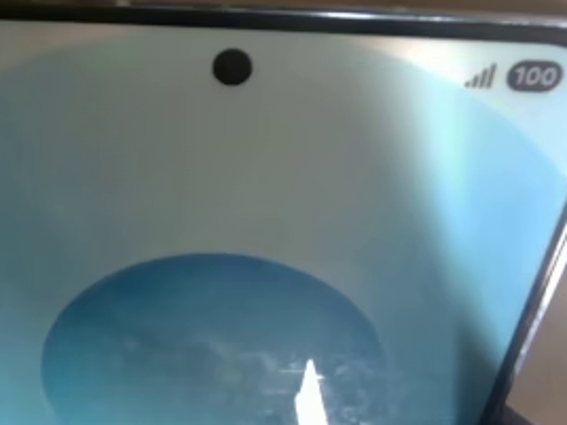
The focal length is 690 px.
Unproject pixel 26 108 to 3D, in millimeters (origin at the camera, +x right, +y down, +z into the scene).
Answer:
(-24, -10, 62)

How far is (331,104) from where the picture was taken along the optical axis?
0.214 feet

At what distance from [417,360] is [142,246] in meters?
0.04

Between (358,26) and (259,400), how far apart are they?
48 mm

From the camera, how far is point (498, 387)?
0.09 meters

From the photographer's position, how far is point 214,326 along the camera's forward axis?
7.9 centimetres

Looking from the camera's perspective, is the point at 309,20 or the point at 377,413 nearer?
the point at 309,20

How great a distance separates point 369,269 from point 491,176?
0.052 ft

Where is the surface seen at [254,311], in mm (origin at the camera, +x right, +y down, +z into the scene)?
(-3, 11, 78)

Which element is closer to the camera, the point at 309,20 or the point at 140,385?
the point at 309,20

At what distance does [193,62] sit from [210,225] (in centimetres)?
1.8

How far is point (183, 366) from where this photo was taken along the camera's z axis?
8.2 cm

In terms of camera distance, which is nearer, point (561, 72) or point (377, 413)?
point (561, 72)

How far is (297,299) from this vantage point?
3.05 inches

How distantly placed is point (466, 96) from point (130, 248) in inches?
1.45

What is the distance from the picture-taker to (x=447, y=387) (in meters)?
0.09

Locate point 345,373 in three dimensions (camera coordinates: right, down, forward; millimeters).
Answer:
(7, 19, 84)

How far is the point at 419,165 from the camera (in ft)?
0.23

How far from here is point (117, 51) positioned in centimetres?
6.0

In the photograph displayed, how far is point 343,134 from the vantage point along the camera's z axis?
67 millimetres

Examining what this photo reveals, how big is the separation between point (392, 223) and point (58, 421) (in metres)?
0.05
